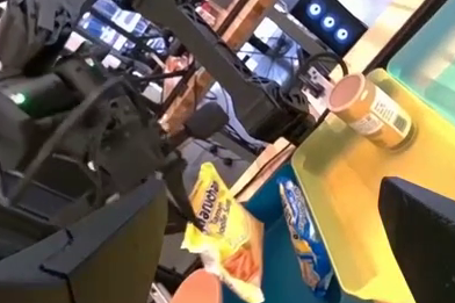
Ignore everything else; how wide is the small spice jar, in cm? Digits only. 5.7
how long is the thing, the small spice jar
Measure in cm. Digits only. 12.0
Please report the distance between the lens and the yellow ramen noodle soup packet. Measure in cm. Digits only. 38.7
